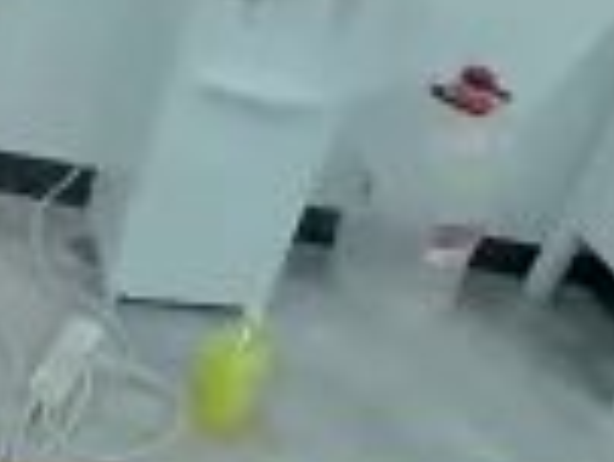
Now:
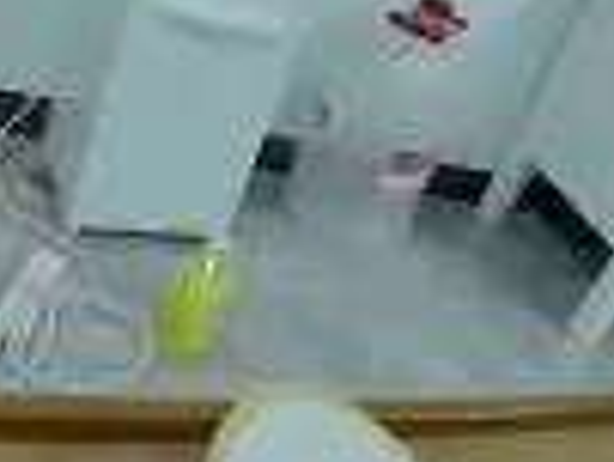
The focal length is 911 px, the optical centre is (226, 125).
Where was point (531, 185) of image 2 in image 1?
[579, 259]
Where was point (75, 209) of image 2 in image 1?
[115, 279]
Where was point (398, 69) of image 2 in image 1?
[441, 143]
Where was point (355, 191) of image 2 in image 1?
[398, 264]
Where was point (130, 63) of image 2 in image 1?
[169, 136]
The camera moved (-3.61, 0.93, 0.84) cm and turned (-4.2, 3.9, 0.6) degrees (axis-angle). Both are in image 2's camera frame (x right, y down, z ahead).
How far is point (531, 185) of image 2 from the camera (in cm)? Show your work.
Match in image 1: (579, 259)
Lens distortion: too large to triangulate
Depth by eye ≈ 212.6 cm
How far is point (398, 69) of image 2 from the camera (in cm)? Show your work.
Match in image 1: (441, 143)
Lens distortion: small
With the camera's turn undone = (441, 143) rotated by (4.2, -3.9, -0.6) degrees = (377, 74)
Shift in x = 377 - 398 = -21 px
Pixels from centre = 377 - 226 = 151 px
Depth = (focal length · move right - pixels from centre · move ahead) / shift = (911 · (-3.61) - 151 · 0.84) / (-21) = (-3288.71 - 126.84) / (-21) = -3415.55 / (-21) = 162.6 cm
